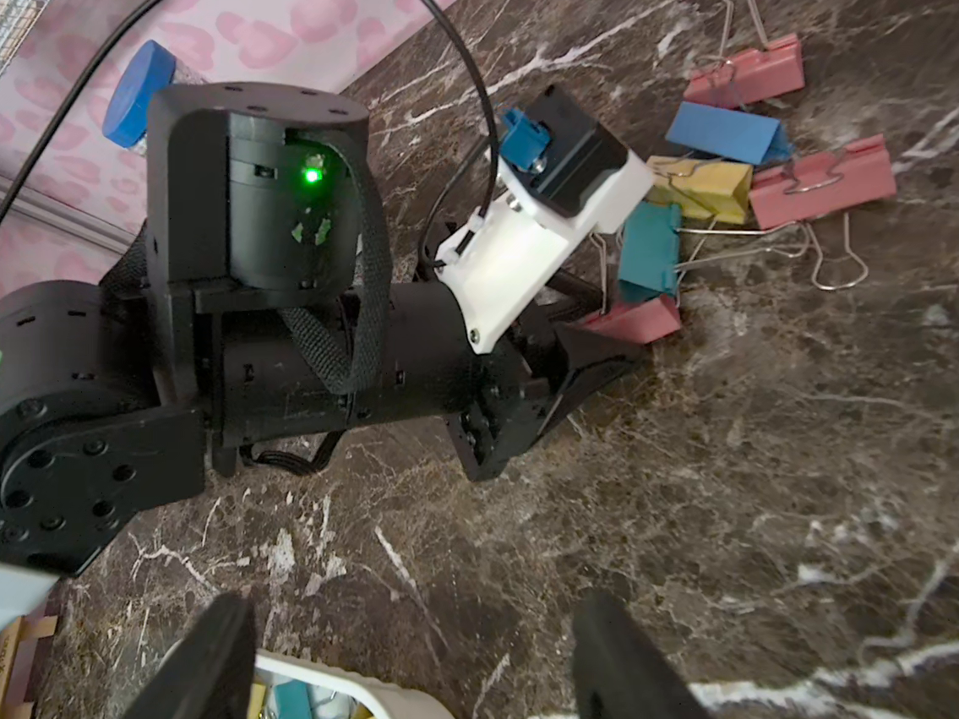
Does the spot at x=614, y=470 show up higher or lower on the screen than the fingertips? Higher.
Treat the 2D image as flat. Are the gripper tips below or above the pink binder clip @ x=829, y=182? Below.
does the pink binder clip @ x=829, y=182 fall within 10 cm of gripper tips No.
